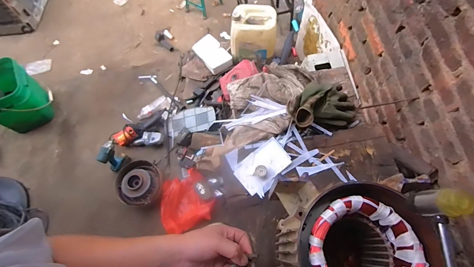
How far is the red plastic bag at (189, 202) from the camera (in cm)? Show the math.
Edge pixels: (162, 224), (213, 198)
Real size: about 32.5 cm
Size in pixels = sqrt((213 - 162)^2 + (224 - 198)^2) = 57 px
Focal length: about 260 px
Depth = focal length * real size / size in pixels = 260 * 32.5 / 57 = 148.2 cm
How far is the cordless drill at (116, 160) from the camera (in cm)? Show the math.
Edge pixels: (101, 145), (123, 166)
Real size: about 17.7 cm
Size in pixels = sqrt((123 - 101)^2 + (166 - 145)^2) = 30 px
Depth = focal length * real size / size in pixels = 260 * 17.7 / 30 = 153.4 cm
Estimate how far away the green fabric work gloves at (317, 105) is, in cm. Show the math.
Edge pixels: (287, 106), (355, 106)
Real size: about 19.4 cm
Size in pixels = 355 - 287 = 68 px
Depth = focal length * real size / size in pixels = 260 * 19.4 / 68 = 74.2 cm
